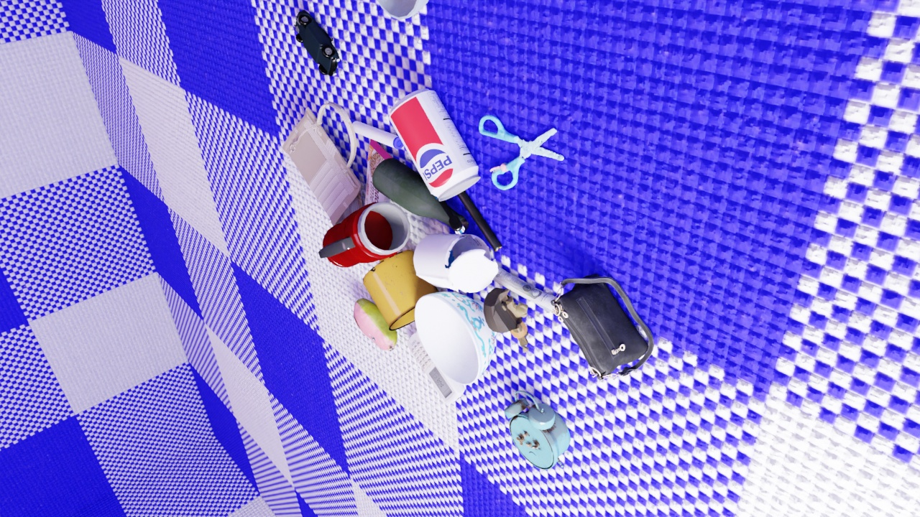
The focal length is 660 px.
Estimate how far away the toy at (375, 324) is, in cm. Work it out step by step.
Edges: (355, 301), (391, 348)
Real size ≈ 11.1 cm
Size in pixels = √((391 − 355)² + (348 − 301)²) = 59 px
Distance = focal length × real size / size in pixels = 660 × 11.1 / 59 = 124.2 cm
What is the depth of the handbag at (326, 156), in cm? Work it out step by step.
Edges: (304, 115), (357, 195)
Real size ≈ 15.8 cm
Size in pixels = √((357 − 304)² + (195 − 115)²) = 96 px
Distance = focal length × real size / size in pixels = 660 × 15.8 / 96 = 108.6 cm
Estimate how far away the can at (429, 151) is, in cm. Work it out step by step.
Edges: (407, 96), (462, 192)
Real size ≈ 14.4 cm
Size in pixels = √((462 − 407)² + (192 − 96)²) = 111 px
Distance = focal length × real size / size in pixels = 660 × 14.4 / 111 = 85.6 cm
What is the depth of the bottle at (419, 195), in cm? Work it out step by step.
Edges: (375, 166), (466, 229)
Real size ≈ 15.6 cm
Size in pixels = √((466 − 375)² + (229 − 166)²) = 111 px
Distance = focal length × real size / size in pixels = 660 × 15.6 / 111 = 92.8 cm
